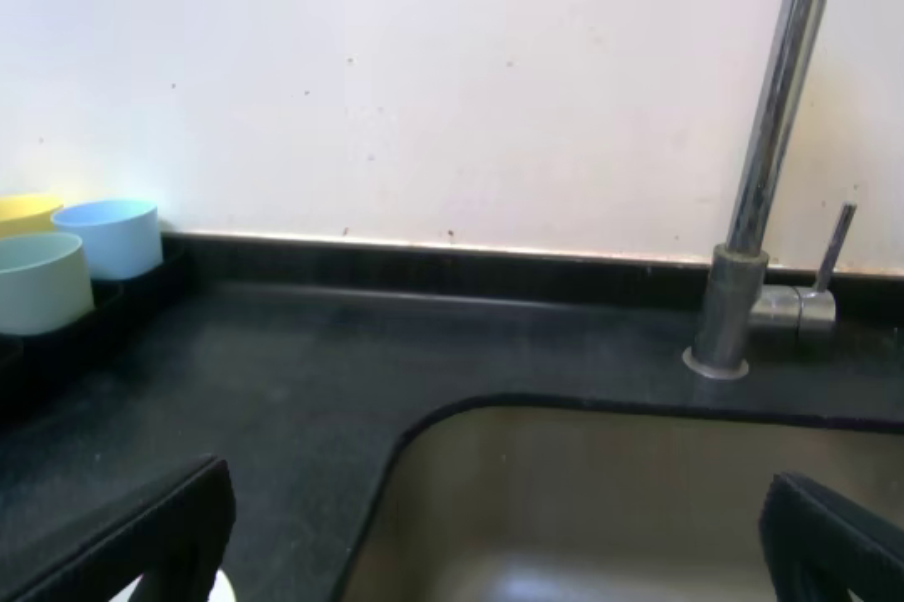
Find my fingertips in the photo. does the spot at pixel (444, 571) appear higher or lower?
Lower
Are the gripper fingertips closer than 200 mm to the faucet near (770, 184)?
No
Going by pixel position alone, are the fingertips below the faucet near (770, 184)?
Yes
